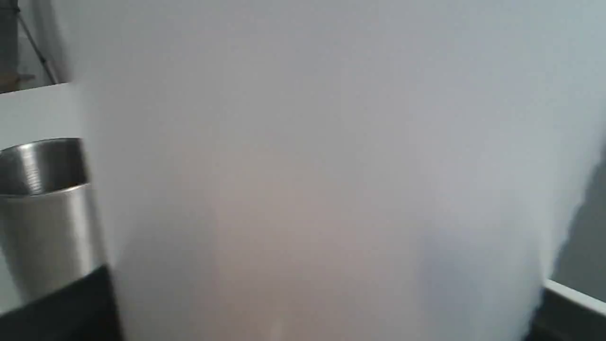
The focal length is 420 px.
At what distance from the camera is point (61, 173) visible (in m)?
0.33

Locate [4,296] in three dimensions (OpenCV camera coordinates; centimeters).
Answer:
(-23.6, 10.7, 33.4)

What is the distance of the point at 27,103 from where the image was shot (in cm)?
73.3

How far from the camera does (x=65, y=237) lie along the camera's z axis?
0.916 feet

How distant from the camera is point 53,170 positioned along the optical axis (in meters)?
0.33

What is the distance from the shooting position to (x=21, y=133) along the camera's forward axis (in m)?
0.62

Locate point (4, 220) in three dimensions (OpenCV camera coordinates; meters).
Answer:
(-0.183, 0.037, 0.260)

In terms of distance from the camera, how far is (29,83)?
241.0 cm

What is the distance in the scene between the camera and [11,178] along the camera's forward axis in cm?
30.4

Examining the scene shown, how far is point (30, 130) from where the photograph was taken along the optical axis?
63.2cm

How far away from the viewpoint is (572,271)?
48.8cm

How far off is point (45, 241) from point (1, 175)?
0.07m

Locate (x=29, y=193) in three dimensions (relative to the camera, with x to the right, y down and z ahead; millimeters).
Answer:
(-203, 25, 315)
